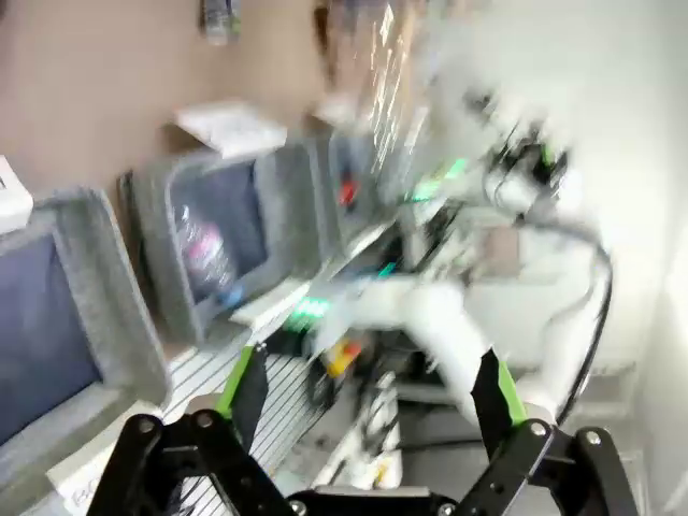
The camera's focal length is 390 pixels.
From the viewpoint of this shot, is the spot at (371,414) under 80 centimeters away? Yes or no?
no

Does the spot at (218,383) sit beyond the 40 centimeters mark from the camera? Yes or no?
yes

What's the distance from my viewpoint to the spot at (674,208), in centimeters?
I'd estimate 221.2 centimeters.

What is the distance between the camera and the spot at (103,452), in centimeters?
27.2 centimeters from the camera.

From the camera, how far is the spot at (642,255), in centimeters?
Its depth is about 262.4 centimeters.

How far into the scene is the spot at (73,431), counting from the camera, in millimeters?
Approximately 297 millimeters.

